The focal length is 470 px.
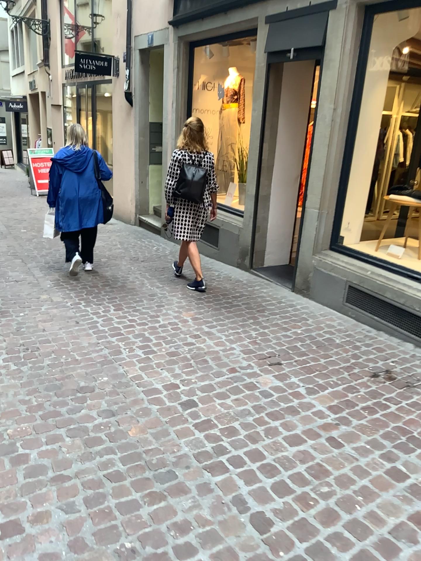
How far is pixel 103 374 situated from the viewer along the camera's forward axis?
2.92 meters

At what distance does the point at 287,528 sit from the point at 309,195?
3.02m

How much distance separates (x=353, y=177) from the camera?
419 cm

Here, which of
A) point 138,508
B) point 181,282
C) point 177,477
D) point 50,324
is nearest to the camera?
point 138,508

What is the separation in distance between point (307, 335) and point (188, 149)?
203cm

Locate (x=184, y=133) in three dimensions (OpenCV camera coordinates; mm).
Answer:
(-237, -1312, 4367)

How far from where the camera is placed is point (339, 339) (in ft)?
11.5

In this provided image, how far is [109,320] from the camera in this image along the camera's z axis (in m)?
3.82

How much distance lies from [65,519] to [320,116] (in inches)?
139

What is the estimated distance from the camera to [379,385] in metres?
2.83

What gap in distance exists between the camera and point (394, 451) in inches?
88.0

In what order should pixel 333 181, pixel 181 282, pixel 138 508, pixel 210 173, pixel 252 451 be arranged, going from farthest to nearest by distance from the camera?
pixel 181 282 > pixel 210 173 > pixel 333 181 > pixel 252 451 > pixel 138 508

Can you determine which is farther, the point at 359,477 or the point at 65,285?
the point at 65,285

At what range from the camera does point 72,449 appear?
7.20 feet

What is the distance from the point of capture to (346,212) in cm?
429

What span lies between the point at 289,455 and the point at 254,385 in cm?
67

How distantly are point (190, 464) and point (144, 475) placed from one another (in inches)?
8.4

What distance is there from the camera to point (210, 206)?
459cm

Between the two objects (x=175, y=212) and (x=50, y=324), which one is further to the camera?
(x=175, y=212)

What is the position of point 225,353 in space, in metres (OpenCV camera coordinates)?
(0.11, 0.55, 3.28)

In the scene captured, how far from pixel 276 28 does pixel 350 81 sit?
3.29 feet

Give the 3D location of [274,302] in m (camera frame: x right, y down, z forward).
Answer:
(0.59, 0.26, 4.29)

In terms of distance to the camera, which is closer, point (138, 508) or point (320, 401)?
point (138, 508)
